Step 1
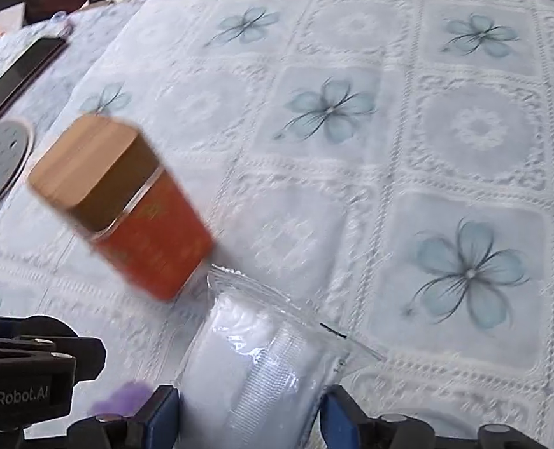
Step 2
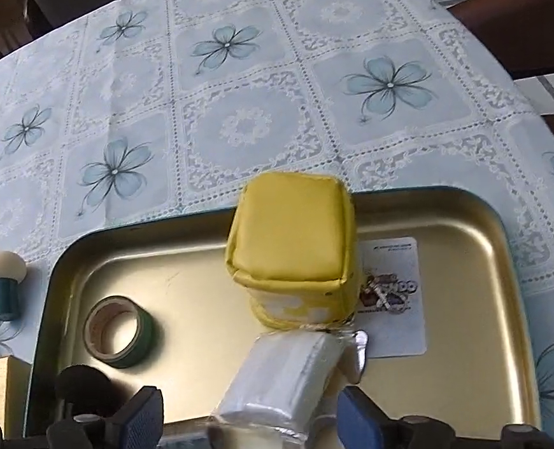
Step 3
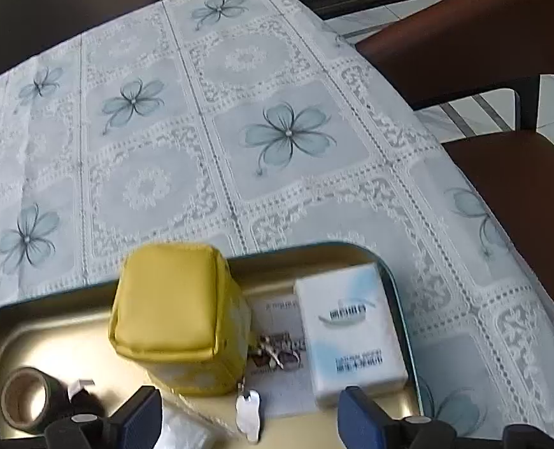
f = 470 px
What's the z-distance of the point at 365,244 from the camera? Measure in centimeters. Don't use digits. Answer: Thirty-two centimetres.
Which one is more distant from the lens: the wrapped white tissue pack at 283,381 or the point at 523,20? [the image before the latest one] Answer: The point at 523,20.
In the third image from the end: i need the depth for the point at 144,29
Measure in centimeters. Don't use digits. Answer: Fifty-six centimetres.
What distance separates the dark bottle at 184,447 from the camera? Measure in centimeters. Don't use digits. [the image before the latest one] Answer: Twenty-four centimetres.
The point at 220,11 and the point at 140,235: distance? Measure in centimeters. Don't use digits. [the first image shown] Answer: Thirty-seven centimetres.
